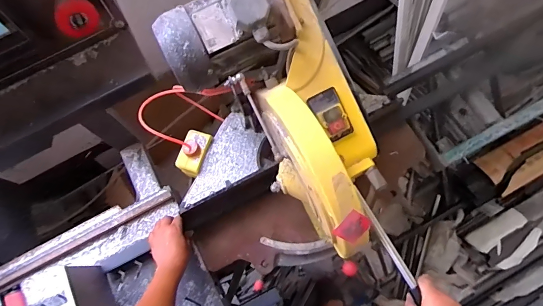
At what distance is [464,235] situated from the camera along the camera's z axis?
56.48 inches

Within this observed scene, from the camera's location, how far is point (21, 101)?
391 millimetres

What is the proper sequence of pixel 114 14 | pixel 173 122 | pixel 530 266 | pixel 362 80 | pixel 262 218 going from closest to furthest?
1. pixel 114 14
2. pixel 262 218
3. pixel 173 122
4. pixel 530 266
5. pixel 362 80

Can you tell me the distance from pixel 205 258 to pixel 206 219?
0.089 metres

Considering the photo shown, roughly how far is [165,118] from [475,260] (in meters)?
1.291

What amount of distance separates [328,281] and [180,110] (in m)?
0.867

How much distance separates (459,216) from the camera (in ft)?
4.609

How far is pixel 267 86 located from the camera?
0.677 metres

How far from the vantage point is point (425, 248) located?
1408 millimetres

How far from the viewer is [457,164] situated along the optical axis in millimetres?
1485

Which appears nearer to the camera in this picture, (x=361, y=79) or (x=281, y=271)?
(x=281, y=271)

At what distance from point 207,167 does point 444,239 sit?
1.027 metres

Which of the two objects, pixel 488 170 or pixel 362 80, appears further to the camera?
pixel 362 80

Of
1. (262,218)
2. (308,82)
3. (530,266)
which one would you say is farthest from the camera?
(530,266)

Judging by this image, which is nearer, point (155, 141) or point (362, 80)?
point (155, 141)

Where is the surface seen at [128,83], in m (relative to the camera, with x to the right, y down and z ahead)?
(-0.161, -0.078, 0.396)

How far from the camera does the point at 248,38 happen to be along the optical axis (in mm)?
606

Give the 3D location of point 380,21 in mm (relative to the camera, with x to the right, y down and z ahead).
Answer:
(484, -584, 1602)

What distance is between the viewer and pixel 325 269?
1.409m

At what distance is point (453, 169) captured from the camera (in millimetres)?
1482

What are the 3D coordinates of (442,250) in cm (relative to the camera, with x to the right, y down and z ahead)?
(65.2, 37.3, 139.2)

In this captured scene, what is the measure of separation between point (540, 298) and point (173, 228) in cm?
142.1

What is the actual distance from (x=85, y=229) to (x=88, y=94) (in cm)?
54.9
